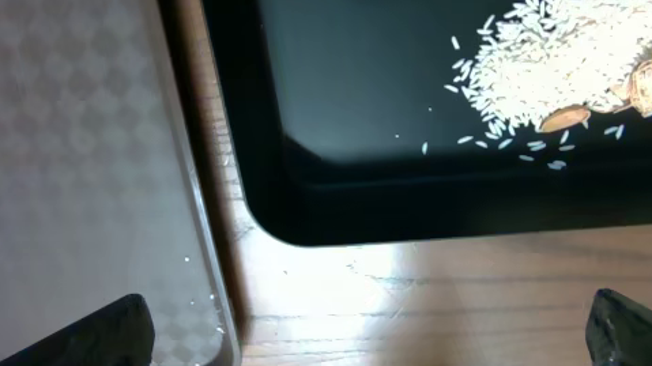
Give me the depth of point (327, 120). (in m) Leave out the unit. 0.209
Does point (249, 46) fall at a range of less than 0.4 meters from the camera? yes
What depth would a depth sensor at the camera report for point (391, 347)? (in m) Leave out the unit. 0.267
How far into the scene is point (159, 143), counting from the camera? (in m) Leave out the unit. 0.224
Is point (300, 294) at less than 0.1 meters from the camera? no
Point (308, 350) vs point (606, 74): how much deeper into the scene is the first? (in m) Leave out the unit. 0.094
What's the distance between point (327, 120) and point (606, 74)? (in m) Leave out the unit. 0.125
